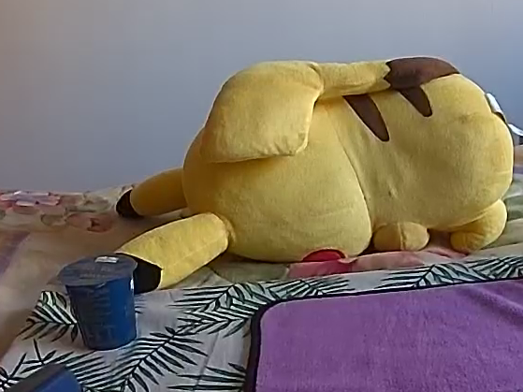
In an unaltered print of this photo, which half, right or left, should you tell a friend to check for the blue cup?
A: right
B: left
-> B: left
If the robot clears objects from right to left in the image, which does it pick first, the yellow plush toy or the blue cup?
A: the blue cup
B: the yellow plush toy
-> B: the yellow plush toy
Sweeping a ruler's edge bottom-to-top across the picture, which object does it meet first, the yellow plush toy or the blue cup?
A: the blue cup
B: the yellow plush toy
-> A: the blue cup
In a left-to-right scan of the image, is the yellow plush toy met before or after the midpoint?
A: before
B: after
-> B: after
